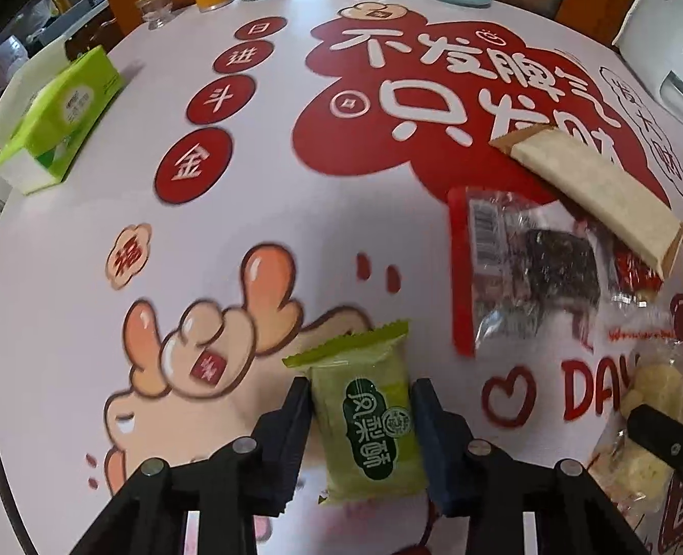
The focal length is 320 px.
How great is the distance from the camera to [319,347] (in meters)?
0.116

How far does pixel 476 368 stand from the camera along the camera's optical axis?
0.409ft

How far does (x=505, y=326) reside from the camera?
0.130 meters

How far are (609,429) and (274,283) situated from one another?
0.192 m

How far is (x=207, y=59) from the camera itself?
0.739 ft

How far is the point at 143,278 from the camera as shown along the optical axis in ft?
0.482

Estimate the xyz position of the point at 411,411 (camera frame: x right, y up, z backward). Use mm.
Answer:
(25, -48, -104)

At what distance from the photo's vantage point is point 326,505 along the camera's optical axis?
10.6cm

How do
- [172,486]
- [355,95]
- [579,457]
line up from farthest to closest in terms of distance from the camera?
[355,95], [579,457], [172,486]

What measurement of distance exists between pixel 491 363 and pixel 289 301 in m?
0.095

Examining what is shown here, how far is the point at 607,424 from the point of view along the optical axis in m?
0.108

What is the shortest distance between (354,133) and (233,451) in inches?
6.70

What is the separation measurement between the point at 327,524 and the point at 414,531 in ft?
0.125

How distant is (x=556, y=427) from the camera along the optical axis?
4.39 inches

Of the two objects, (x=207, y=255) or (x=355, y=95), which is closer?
(x=207, y=255)

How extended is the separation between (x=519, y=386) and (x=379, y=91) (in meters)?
0.198

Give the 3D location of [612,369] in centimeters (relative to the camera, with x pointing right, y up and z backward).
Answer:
(14.7, -4.6, -11.8)

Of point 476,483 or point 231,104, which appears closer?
point 476,483

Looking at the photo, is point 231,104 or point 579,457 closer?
point 579,457

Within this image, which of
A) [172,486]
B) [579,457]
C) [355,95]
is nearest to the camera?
[172,486]

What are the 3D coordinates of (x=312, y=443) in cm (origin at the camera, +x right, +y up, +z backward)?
(-1.3, -6.8, -11.7)

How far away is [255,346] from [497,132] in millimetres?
194

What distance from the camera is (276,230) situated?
5.97 inches
